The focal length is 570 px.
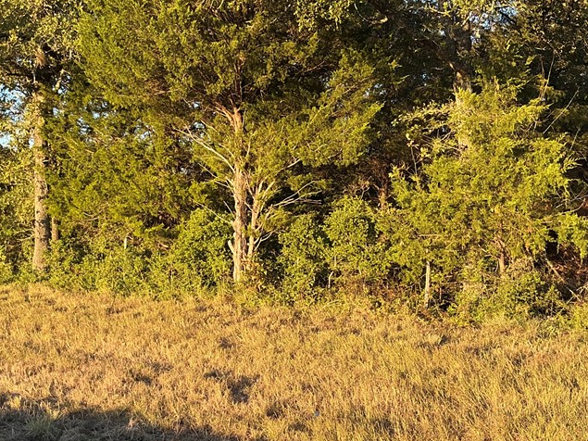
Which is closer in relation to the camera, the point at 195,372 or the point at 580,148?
the point at 195,372

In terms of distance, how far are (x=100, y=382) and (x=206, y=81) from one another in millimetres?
7031

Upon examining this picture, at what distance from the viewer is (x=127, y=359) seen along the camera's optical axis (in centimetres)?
778

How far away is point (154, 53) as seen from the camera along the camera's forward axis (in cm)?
1132

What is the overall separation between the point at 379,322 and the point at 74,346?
5.36m

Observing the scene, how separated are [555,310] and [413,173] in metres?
4.76

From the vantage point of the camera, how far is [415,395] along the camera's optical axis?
6219 millimetres

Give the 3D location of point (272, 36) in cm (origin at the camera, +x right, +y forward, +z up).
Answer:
(-44, 1143, 359)

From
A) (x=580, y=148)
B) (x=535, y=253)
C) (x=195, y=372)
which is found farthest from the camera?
(x=580, y=148)

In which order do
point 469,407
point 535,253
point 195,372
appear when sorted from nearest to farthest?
1. point 469,407
2. point 195,372
3. point 535,253

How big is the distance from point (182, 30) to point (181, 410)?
771 cm

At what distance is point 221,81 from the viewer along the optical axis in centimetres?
1146

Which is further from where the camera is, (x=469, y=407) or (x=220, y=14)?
(x=220, y=14)

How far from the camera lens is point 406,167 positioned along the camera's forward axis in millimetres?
13636

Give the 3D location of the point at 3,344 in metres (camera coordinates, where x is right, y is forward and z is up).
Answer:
(-4.40, 8.21, -1.87)

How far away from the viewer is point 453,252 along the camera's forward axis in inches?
427

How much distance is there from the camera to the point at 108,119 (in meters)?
13.7

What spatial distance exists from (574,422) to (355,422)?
6.36ft

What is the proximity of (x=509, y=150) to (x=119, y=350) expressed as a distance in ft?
23.5

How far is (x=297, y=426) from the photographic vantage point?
544cm

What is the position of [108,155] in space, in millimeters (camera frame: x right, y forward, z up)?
(-4473, 13540, 1571)

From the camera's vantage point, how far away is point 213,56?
1116 cm

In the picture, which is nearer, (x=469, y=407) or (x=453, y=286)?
(x=469, y=407)
